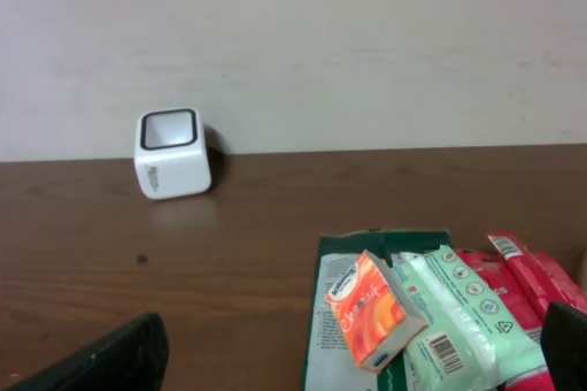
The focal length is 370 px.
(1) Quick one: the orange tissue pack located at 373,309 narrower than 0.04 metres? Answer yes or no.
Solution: no
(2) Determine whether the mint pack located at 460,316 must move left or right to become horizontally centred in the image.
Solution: left
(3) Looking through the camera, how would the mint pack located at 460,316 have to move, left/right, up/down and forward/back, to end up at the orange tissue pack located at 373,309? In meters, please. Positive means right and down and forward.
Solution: [-0.061, -0.007, -0.007]
